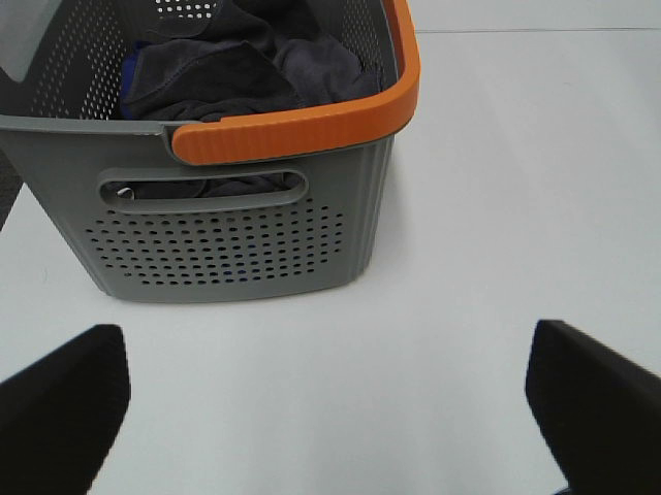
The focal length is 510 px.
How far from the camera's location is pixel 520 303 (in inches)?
16.31

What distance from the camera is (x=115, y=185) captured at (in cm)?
31.9

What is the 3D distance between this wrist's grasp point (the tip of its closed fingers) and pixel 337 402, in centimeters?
25.6

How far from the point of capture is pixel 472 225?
0.47m

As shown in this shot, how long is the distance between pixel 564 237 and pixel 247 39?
0.34 metres

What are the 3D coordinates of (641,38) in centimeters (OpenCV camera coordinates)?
(42.4, -25.2, 69.5)

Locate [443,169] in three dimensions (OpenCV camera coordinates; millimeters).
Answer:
(117, -56, 519)

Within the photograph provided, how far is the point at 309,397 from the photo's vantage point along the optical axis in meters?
0.36

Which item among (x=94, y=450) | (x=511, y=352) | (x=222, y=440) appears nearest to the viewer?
(x=94, y=450)

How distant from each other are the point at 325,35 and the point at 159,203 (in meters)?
0.34

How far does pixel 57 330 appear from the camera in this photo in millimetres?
394

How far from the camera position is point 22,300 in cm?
41.2

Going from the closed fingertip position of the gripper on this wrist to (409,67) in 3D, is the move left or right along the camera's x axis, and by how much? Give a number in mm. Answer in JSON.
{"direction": "right", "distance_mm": 47}

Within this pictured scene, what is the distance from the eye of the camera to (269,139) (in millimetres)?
269

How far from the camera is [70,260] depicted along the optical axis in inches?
17.27

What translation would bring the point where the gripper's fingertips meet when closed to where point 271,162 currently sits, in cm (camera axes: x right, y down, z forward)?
(-3.2, -6.7, 16.5)

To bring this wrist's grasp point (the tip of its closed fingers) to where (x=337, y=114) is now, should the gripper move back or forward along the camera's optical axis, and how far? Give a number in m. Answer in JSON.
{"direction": "forward", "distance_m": 0.148}

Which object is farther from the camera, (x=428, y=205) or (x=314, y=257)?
(x=428, y=205)

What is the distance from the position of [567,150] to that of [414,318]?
0.902 ft

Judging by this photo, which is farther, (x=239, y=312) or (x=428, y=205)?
(x=428, y=205)

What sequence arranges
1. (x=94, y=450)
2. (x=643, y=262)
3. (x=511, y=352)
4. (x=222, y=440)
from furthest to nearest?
(x=643, y=262) > (x=511, y=352) > (x=222, y=440) > (x=94, y=450)

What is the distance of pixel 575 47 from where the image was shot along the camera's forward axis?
0.68 metres

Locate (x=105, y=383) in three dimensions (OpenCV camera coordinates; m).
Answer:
(-0.047, 0.033, 0.108)

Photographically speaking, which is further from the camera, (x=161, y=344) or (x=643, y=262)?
(x=643, y=262)

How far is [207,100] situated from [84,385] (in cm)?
36.0

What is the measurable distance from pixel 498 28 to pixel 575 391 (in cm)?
70.4

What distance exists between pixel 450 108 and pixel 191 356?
39.3 cm
